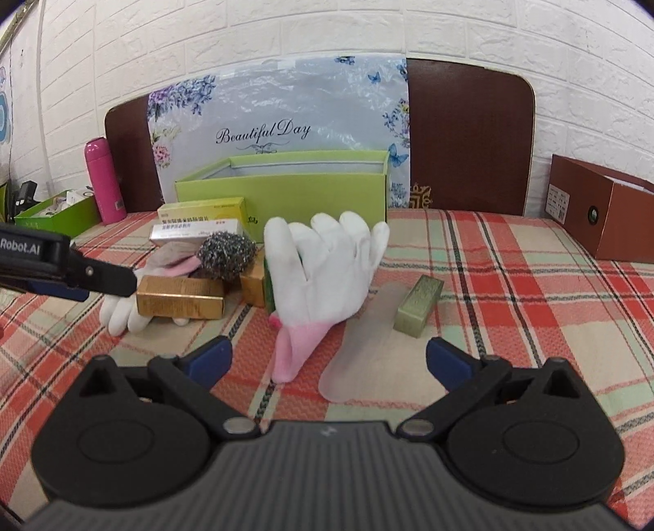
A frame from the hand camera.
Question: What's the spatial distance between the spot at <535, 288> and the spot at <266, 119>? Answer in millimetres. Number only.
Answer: 460

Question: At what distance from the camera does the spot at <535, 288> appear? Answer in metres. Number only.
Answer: 0.271

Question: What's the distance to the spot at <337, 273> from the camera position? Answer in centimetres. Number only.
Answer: 22.3

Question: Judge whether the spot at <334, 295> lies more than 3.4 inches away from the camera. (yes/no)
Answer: yes

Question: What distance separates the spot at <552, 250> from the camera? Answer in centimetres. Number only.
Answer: 32.5

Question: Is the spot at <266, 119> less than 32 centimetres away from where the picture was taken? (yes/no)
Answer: no

